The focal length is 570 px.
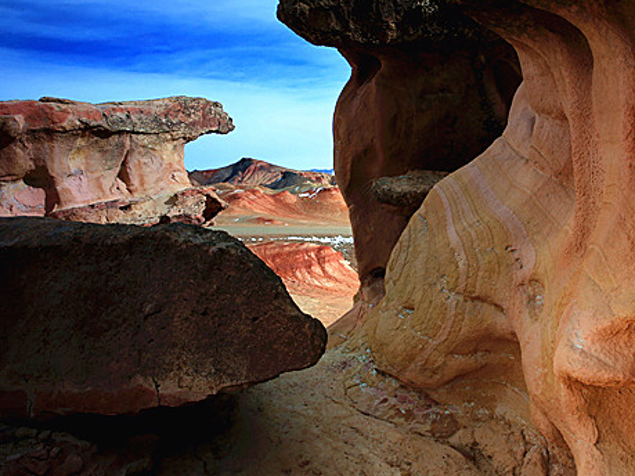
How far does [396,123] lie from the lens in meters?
4.15

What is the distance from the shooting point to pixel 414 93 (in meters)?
4.05

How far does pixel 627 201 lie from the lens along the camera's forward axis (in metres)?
1.54

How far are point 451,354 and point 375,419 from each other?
0.42 meters

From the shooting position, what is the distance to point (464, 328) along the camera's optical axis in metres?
2.38

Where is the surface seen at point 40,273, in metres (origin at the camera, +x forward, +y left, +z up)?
(1.76, 0.80, -0.10)

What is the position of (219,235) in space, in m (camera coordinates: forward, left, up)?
(1.81, 0.30, 0.01)

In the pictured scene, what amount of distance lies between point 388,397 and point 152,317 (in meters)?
1.29

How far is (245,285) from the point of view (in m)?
1.76

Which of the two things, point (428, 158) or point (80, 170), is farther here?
point (80, 170)

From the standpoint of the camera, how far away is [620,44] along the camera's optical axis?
4.78 ft

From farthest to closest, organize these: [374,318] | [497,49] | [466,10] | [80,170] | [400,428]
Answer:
[80,170] > [497,49] > [374,318] > [400,428] > [466,10]

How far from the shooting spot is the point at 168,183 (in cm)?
903

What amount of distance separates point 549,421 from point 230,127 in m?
8.00

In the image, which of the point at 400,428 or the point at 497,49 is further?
the point at 497,49

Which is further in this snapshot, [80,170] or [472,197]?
[80,170]

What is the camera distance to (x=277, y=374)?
1.81m

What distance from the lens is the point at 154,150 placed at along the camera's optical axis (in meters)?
8.92

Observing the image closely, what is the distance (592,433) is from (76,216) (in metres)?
7.68

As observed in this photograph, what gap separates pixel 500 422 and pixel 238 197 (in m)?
13.6

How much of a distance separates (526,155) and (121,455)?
1777mm

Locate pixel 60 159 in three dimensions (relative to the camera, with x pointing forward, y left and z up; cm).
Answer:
(816, 353, 110)

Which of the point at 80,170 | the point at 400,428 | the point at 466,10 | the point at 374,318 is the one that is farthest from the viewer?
the point at 80,170
